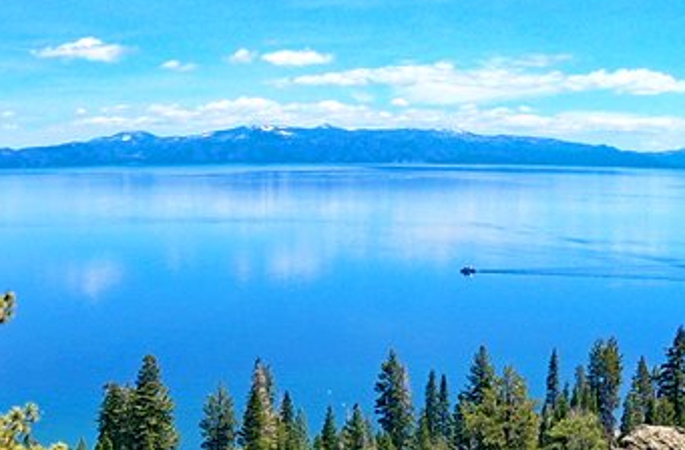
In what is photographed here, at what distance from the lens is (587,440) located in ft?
208

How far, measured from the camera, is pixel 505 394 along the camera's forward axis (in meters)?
67.2

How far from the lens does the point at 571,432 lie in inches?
2406

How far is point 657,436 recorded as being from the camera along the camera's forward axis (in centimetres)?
2163

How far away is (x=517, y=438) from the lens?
56595 millimetres

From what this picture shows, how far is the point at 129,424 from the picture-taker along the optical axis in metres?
66.1
